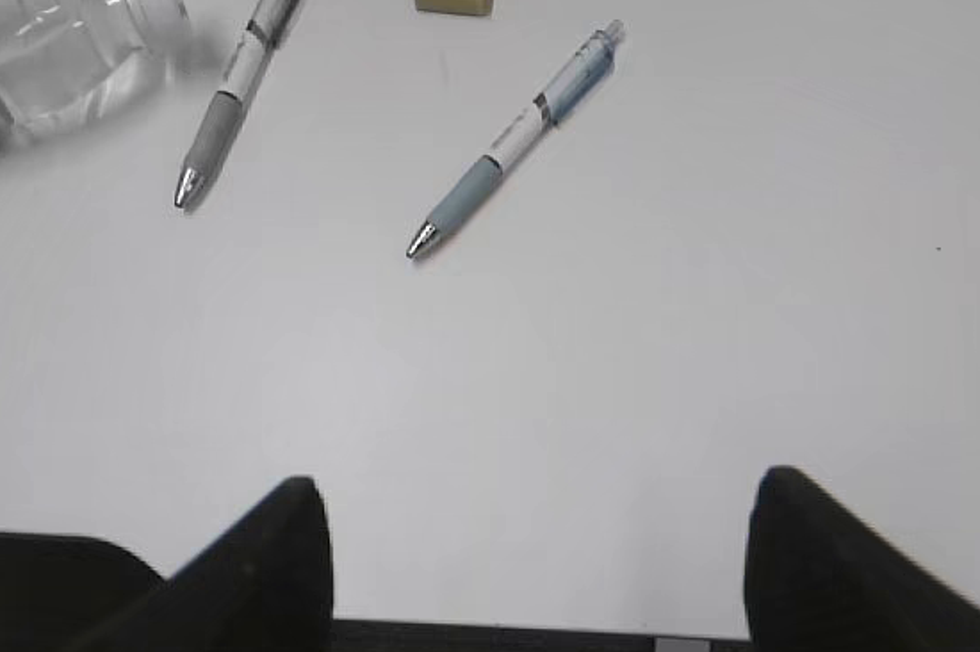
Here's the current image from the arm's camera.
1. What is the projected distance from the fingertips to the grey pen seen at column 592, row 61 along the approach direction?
about 30.1 centimeters
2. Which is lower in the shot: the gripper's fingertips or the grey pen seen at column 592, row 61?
the gripper's fingertips
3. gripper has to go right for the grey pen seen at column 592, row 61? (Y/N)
Y
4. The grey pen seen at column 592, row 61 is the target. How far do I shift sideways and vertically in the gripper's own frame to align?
right: 2.8 centimeters / up: 3.2 centimeters
